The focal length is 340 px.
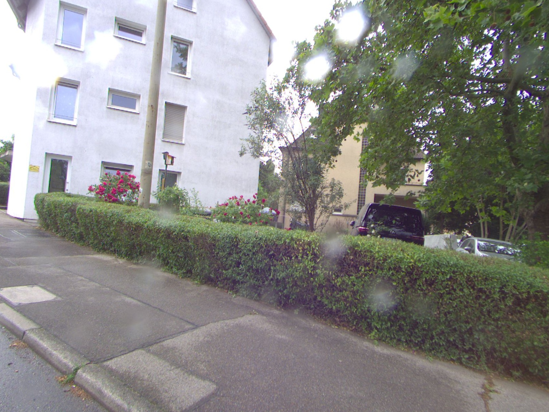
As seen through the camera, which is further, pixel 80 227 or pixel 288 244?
pixel 80 227

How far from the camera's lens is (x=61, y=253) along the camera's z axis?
7.21 m

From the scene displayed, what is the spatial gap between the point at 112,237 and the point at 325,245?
201 inches

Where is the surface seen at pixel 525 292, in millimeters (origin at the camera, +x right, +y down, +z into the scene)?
(2294, 759, 3116)

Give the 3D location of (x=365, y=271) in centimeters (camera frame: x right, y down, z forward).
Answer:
(106, 74, 396)

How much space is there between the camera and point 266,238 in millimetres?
4807

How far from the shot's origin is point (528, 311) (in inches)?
130

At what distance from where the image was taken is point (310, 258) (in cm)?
431

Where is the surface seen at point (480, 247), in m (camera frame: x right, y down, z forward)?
(6.69, 1.30, 11.09)

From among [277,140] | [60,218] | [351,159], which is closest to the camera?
[277,140]

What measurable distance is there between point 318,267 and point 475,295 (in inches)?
67.4

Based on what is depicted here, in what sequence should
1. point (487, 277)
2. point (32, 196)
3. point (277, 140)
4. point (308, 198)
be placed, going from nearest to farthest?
point (487, 277) → point (308, 198) → point (277, 140) → point (32, 196)

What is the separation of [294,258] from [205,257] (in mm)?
1763

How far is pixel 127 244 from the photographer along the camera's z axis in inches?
273

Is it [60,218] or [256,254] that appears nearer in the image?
[256,254]

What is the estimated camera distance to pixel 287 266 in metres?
4.90

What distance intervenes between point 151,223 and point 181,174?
324 inches

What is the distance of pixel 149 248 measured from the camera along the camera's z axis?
259 inches

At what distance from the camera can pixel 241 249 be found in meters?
5.03

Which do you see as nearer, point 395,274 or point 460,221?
point 395,274

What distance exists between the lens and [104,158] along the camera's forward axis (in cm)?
1300

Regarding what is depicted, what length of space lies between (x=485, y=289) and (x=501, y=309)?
0.36 m

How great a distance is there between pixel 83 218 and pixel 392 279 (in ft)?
23.4
